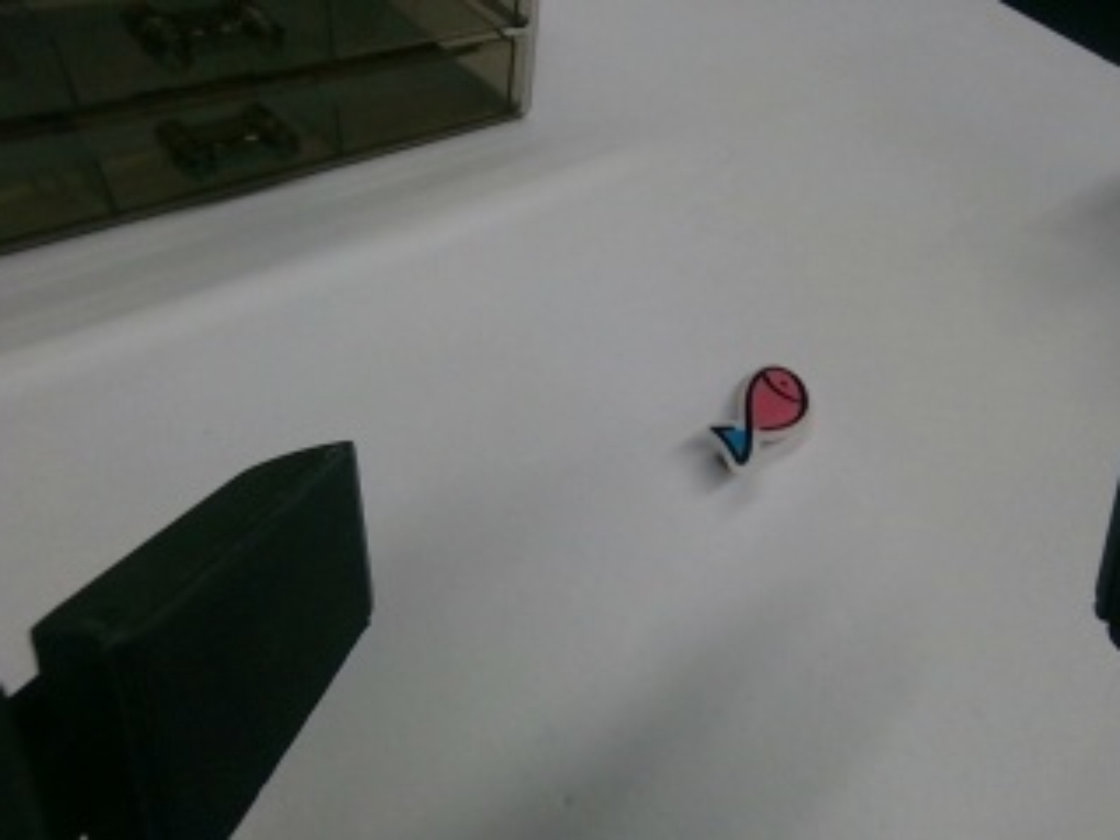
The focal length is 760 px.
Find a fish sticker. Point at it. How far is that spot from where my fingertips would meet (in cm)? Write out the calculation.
Where the fingertips would meet: pixel (729, 470), depth ≈ 11.4 cm
Fish sticker: pixel (771, 428), depth ≈ 22.4 cm
Ahead = object depth - fingertip depth = 22.4 - 11.4 = 11.0 cm
Right of the fingertips ≈ 2.2 cm
Down from the fingertips ≈ -0.5 cm
Straight-line distance = √(ahead² + right² + down²) = √(11.0² + 2.2² + (-0.5)²) = 11.2 cm
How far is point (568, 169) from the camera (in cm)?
29.9
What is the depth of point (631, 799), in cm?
16.0
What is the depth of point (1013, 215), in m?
0.35
